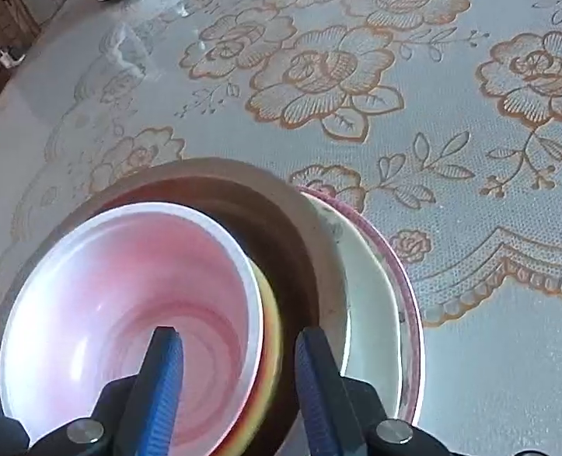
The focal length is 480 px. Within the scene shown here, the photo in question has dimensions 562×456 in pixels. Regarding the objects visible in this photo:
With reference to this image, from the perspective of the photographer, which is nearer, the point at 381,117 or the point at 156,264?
the point at 156,264

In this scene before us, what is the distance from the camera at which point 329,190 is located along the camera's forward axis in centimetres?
26.8

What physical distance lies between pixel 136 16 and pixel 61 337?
486 millimetres

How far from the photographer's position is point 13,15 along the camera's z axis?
6.270 ft

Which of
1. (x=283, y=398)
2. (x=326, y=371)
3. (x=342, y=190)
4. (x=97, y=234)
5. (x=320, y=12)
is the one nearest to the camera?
(x=326, y=371)

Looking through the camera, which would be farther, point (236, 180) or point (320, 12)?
point (320, 12)

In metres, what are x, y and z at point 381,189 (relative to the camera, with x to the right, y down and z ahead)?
(0.055, -0.020, 0.255)

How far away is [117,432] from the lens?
7.8 cm

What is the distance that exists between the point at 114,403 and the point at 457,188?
0.663ft

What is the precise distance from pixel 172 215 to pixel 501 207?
158 millimetres

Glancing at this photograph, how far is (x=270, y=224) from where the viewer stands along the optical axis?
0.181m

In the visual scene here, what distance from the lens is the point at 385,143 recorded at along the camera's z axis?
27.2 cm

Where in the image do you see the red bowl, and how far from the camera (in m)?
(122, 315), 0.196 m

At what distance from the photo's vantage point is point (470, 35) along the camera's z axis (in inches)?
11.65

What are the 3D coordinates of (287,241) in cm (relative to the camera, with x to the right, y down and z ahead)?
(0.3, 0.5, 17.3)

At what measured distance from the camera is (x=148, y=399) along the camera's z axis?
8.7 cm

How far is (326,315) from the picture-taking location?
0.147 metres

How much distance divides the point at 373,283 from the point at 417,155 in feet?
0.361
